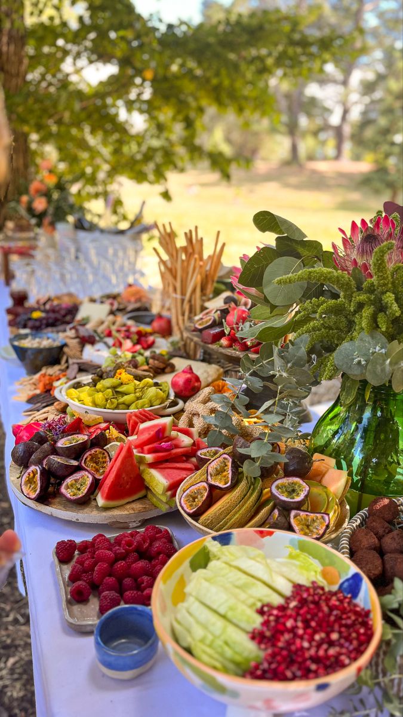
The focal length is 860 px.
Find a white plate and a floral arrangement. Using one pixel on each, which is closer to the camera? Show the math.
White plate: at (110, 412), depth: about 201.1 cm
Floral arrangement: at (45, 199), depth: about 413.4 cm
Compare the depths: 201.1 < 413.4
Closer to the camera: white plate
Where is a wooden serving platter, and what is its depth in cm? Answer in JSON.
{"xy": [88, 508], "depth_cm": 168.7}
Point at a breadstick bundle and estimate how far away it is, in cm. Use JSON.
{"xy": [187, 273], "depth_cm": 259.9}
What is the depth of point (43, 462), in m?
1.744
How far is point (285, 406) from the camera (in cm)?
165.9
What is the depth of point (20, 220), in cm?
446.7
